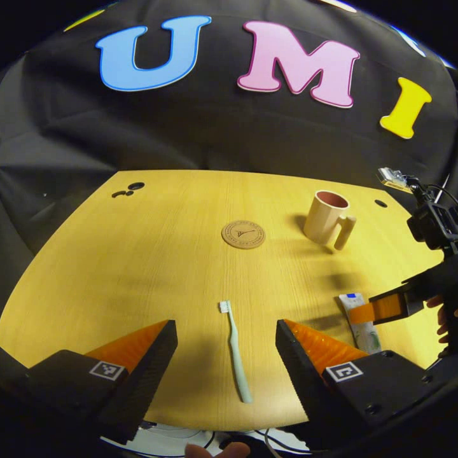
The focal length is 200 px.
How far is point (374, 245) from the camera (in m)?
0.42
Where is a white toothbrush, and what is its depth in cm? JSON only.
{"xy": [224, 303], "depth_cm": 28.3}
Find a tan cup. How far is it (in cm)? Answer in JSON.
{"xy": [334, 207], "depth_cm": 34.7}
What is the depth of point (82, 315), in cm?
23.3
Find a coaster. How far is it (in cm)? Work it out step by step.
Position in the image: (244, 236)
Opposite edges: (221, 234), (264, 234)
Size in pixels = 264 - 221 = 43 px
True size ≈ 9.1 cm
Depth = focal length * true size / size in pixels = 200 * 9.1 / 43 = 42.3 cm
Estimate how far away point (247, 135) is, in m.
0.56
